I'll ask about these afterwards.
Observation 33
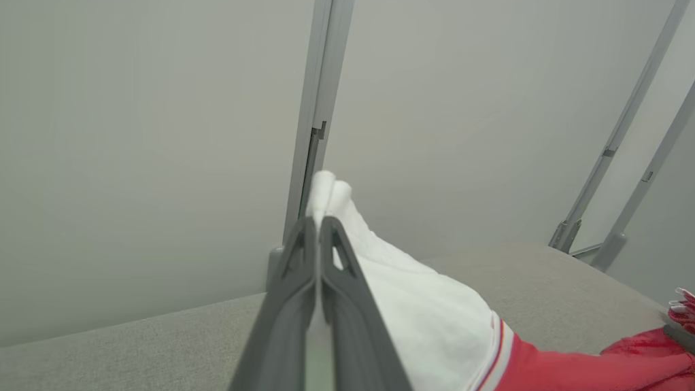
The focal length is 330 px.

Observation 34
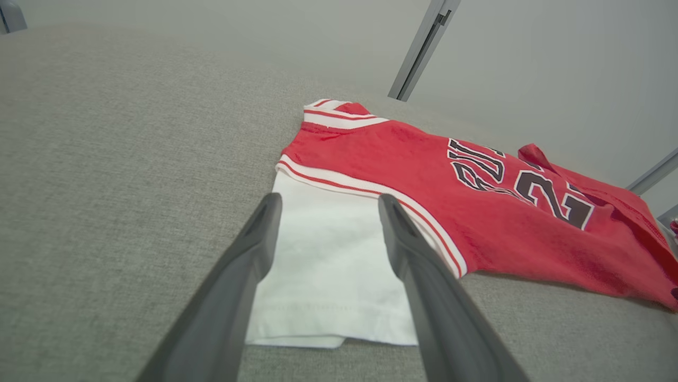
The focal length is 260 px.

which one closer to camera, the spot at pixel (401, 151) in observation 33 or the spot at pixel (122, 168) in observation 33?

Going with the spot at pixel (122, 168) in observation 33.

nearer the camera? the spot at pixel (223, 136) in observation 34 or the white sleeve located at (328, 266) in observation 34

Going with the white sleeve located at (328, 266) in observation 34.

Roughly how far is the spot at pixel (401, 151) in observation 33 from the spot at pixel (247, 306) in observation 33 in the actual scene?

About 19 inches, straight-line.

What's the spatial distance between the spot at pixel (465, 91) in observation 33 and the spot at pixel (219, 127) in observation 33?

Somewhere around 21 inches.

